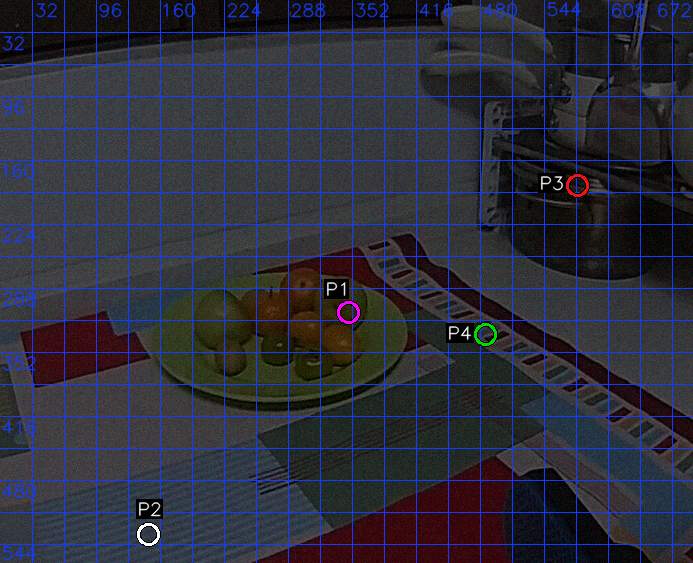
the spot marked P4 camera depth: 61.4 centimeters
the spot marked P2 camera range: 37.7 centimeters
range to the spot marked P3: 68.9 centimeters
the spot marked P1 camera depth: 58.5 centimeters
